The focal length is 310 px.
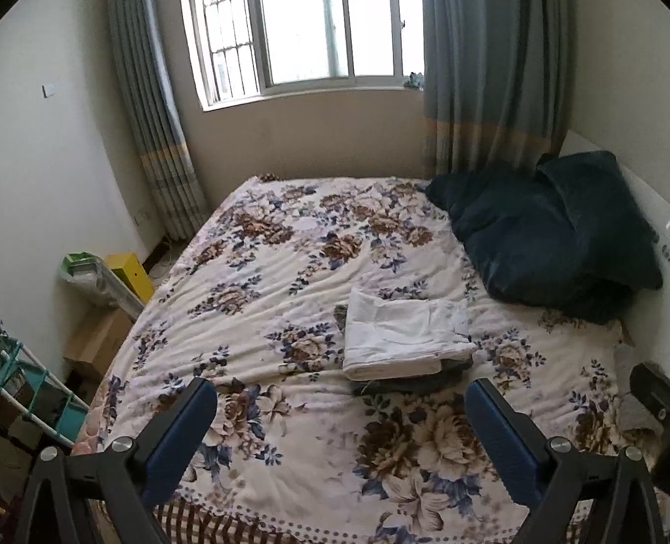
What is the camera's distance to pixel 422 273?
105.5 centimetres

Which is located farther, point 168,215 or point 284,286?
point 168,215

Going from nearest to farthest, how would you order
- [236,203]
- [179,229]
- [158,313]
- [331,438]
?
[331,438] → [158,313] → [236,203] → [179,229]

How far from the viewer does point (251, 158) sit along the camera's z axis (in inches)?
75.62

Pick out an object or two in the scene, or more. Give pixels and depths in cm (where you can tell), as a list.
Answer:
- floral bed [263, 301]: 100.6 cm
- folded dark garment [411, 381]
- yellow box [131, 271]: 157.9 cm
- teal rack [34, 390]

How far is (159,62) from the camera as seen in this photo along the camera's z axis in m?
1.357

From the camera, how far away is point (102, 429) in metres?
0.645

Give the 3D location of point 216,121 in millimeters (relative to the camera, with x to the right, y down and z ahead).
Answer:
(-803, -1028, 1756)

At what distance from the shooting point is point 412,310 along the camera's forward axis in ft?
2.467

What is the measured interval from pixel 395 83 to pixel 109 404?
7.000 ft

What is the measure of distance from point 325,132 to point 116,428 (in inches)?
72.05

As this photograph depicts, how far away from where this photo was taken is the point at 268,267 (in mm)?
1145

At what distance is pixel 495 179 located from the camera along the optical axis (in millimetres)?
1215

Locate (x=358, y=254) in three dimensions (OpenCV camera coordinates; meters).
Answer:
(0.091, -0.066, 1.161)

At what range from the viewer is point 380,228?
1285 mm

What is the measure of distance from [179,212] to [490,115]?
226.5cm

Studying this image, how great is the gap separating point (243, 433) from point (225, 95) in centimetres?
214.7

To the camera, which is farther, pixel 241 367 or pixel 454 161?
pixel 454 161
